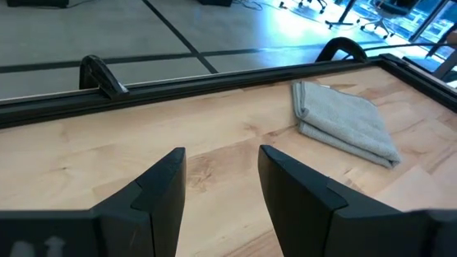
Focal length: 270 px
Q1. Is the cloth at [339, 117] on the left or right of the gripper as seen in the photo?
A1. Easy: right.

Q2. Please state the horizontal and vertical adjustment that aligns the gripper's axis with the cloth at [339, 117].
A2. It's 208 millimeters right and 92 millimeters down.

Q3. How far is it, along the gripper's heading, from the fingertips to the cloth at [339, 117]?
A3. About 284 millimeters along the axis.

